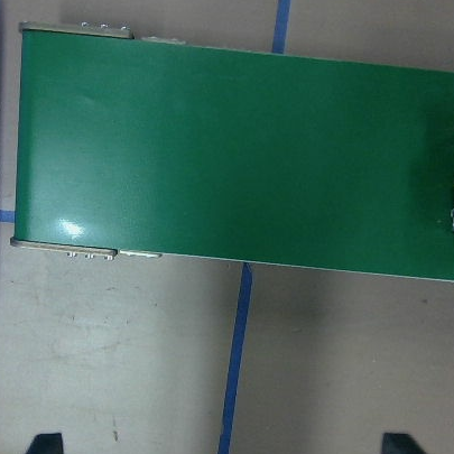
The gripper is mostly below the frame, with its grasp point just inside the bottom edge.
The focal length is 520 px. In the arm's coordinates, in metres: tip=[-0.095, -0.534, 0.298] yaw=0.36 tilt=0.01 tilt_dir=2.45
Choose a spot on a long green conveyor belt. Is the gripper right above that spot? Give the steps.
Long green conveyor belt: pixel (159, 147)
Spot straight below the gripper: (205, 285)
Gap right in the picture ≈ -0.032 m
Gap up in the picture ≈ 0.115 m
Picture right, in the arm's axes = (cos(yaw), sin(yaw)) = (cos(0.36), sin(0.36)) = (0.936, 0.352)
Picture up, in the arm's axes = (-sin(yaw), cos(yaw)) = (-0.352, 0.936)
Move = gap right × picture right + gap up × picture up = -0.032 × (0.936, 0.352) + 0.115 × (-0.352, 0.936) = (-0.070, 0.096) m
New position = tip + move = (-0.095, -0.534) + (-0.070, 0.096) = (-0.165, -0.438) m
Length of the move = √((-0.070)² + 0.096²) = 0.119 m
Lined up (within 0.02 m)? 0.119 ≥ 0.02, so no
